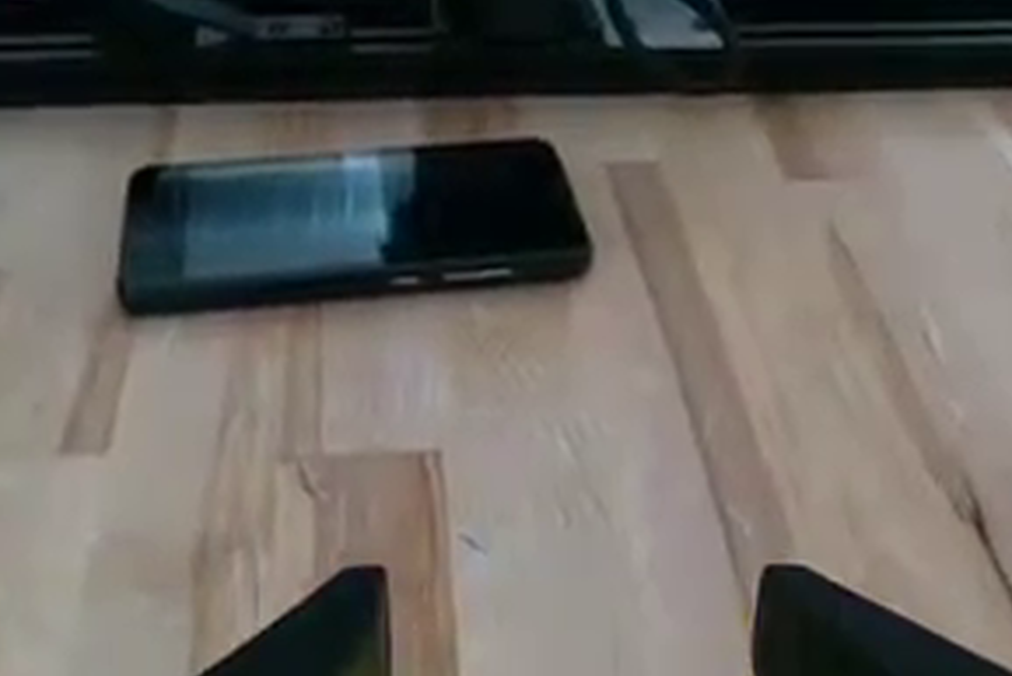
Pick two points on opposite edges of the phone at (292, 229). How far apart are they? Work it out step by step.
Physical size ≈ 14.9 cm
Opposite edges: (123, 242), (577, 208)
Apparent size = sqrt((577 - 123)^2 + (242 - 208)^2) = 455 px
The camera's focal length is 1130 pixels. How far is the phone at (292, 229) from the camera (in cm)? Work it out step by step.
Distance from the camera = focal length * physical size / apparent size = 1130 * 14.9 / 455 = 37.0 cm
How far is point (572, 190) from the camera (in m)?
0.39
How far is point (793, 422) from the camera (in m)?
0.32
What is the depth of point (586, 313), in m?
0.35
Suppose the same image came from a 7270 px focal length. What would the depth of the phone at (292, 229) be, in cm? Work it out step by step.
Distance from the camera = focal length * physical size / apparent size = 7270 * 14.9 / 455 = 238.1 cm
